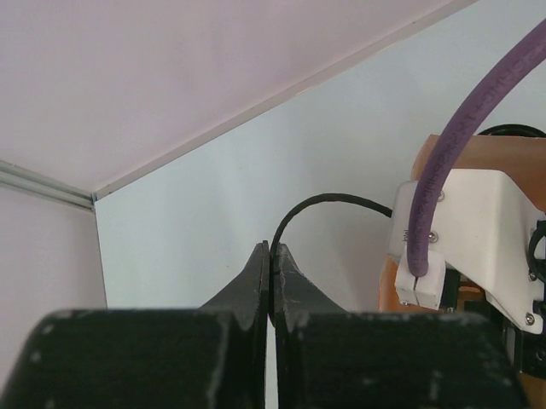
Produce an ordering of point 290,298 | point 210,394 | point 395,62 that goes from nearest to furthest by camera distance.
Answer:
point 210,394, point 290,298, point 395,62

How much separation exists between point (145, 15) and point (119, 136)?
0.235 meters

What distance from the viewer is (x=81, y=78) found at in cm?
46.5

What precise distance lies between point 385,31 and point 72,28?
0.463 meters

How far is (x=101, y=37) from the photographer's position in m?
0.422

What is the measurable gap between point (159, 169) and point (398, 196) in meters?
0.572

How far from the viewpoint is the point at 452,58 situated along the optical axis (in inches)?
20.12

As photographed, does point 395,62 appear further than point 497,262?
Yes

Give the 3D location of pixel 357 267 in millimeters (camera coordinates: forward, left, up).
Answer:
(479, -118, -87)

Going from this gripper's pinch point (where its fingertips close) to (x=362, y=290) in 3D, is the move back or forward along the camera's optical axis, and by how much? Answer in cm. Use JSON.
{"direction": "forward", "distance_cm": 32.0}

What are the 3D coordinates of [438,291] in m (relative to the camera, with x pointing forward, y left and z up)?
(0.129, -0.063, -0.033)

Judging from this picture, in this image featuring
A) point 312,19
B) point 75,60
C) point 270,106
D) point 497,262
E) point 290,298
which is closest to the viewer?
point 290,298

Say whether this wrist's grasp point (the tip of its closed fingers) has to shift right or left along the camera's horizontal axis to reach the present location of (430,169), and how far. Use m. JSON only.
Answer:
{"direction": "right", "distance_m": 0.049}

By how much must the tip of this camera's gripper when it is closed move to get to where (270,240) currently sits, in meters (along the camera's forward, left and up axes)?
(0.385, 0.006, -0.036)

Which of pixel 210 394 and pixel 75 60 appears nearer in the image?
pixel 210 394

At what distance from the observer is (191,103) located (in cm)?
57.0

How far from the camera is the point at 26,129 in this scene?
0.510m

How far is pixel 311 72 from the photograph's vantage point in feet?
1.923

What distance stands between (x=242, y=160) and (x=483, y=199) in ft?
1.581

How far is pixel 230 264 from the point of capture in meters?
0.548

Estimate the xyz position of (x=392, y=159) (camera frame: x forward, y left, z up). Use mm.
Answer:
(503, -175, 72)

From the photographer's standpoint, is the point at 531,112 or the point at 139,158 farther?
the point at 139,158

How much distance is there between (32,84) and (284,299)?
53.3 cm

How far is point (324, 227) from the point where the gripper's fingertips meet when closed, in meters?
0.370

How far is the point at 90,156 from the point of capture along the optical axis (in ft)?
1.991

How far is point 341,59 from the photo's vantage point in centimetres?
57.7

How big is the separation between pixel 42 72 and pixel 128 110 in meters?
0.124
